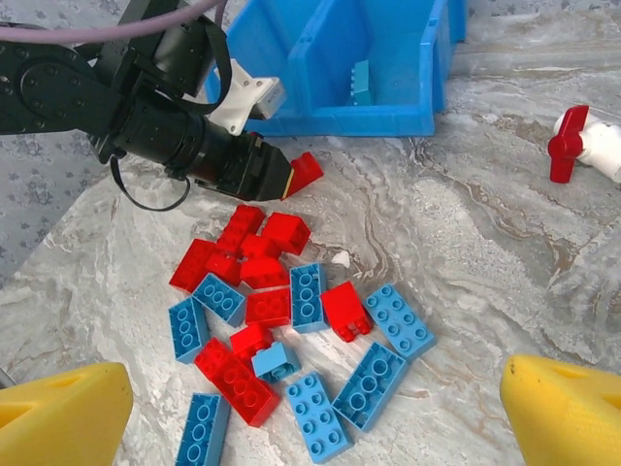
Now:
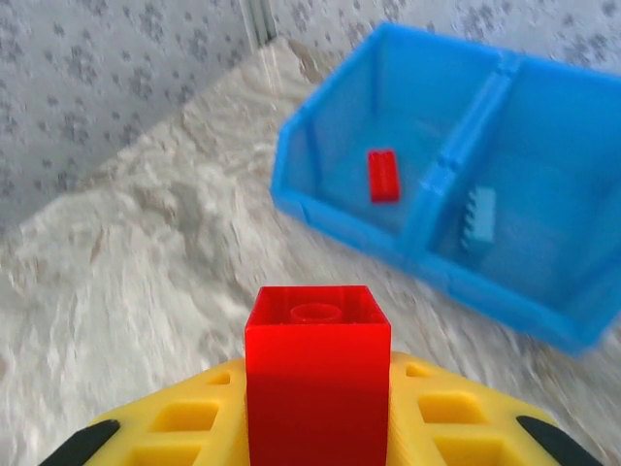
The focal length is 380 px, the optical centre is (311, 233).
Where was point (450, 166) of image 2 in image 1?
[307, 40]
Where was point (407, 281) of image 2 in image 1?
[323, 144]
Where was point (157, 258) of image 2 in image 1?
[154, 198]
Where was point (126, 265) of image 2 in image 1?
[135, 210]
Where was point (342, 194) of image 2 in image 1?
hidden
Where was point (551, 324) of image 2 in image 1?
[401, 112]
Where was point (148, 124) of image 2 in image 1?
hidden
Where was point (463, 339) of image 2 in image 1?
[366, 161]
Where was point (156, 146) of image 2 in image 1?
hidden
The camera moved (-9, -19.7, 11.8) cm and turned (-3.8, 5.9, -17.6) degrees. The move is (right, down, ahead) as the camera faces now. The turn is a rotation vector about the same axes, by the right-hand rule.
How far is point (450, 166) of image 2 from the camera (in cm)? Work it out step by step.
In image 1: (307, 40)
Lens distortion: small
Corrected for the turn = (307, 40) rotated by (3.8, -5.9, 17.6) degrees = (332, 10)
Shift in y = 10 - 166 = -156 px
Pixels from centre = 10 - 233 = -223 px
Depth = (focal length · move down - pixels from centre · move ahead) / shift = (380 · (-19.7) - (-223) · 11.8) / (-156) = (-7486 - (-2631.4)) / (-156) = -4854.6 / (-156) = 31.1 cm
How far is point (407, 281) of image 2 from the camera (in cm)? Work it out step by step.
In image 1: (323, 144)
Lens distortion: small
Corrected for the turn = (323, 144) rotated by (3.8, -5.9, 17.6) degrees = (315, 119)
Shift in y = 119 - 281 = -162 px
Pixels from centre = 119 - 233 = -114 px
Depth = (focal length · move down - pixels from centre · move ahead) / shift = (380 · (-19.7) - (-114) · 11.8) / (-162) = (-7486 - (-1345.2)) / (-162) = -6140.8 / (-162) = 37.9 cm
